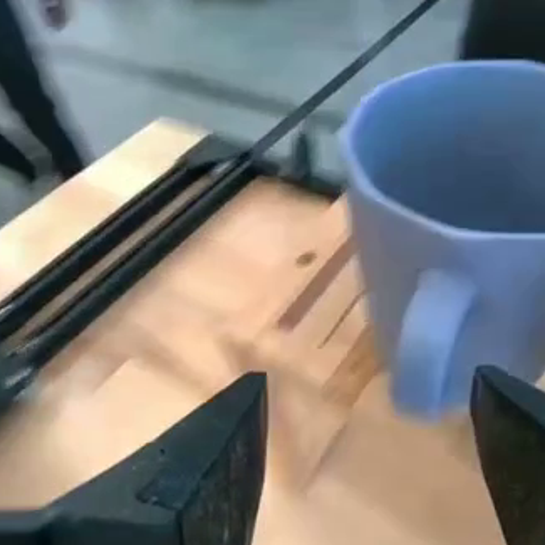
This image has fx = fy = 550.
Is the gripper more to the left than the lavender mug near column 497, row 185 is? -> yep
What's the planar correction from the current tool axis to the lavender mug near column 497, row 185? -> right 57 millimeters, up 25 millimeters
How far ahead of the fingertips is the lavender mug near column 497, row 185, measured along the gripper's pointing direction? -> 114 millimeters
